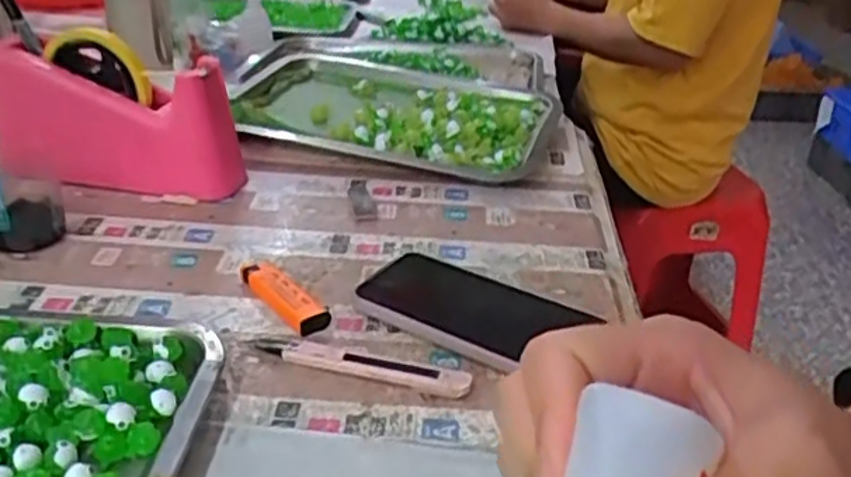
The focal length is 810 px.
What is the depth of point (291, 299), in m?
0.524
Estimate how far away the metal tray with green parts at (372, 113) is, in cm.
81.0
